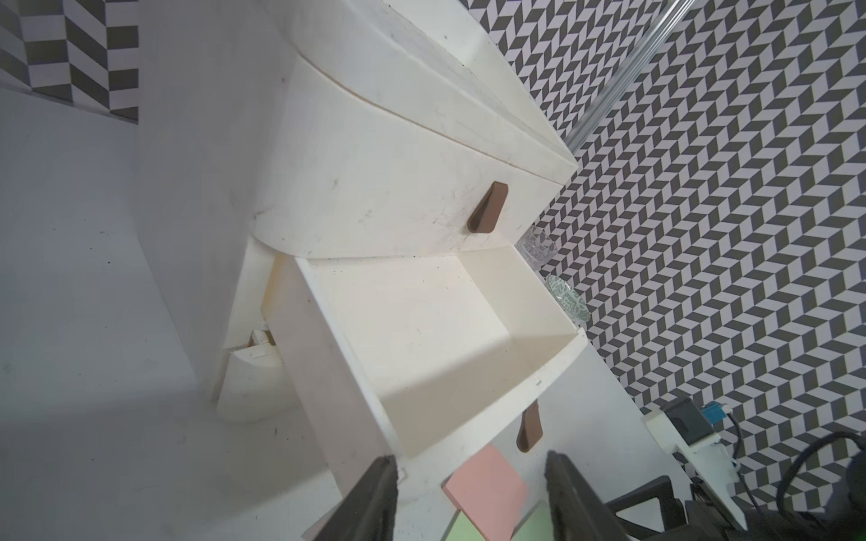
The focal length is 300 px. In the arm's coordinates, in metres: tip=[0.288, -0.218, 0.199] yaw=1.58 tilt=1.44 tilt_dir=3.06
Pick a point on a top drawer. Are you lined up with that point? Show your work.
Top drawer: pixel (399, 196)
Where the gripper would land if it went straight down: (415, 496)
Error right in the image ≈ -0.048 m
Error up in the image ≈ 0.110 m
Image right, in the arm's axes = (cos(yaw), sin(yaw)) = (cos(1.58), sin(1.58)) = (-0.009, 1.000)
Image up, in the arm's axes = (-sin(yaw), cos(yaw)) = (-1.000, -0.009)
Move = error right × image right + error up × image up = -0.048 × (-0.009, 1.000) + 0.110 × (-1.000, -0.009) = (-0.110, -0.049) m
Target = tip + move = (0.288, -0.218) + (-0.110, -0.049) = (0.178, -0.267) m
Length of the move = √((-0.110)² + (-0.049)²) = 0.120 m
Lined up (within 0.02 m)? 0.120 ≥ 0.02, so no
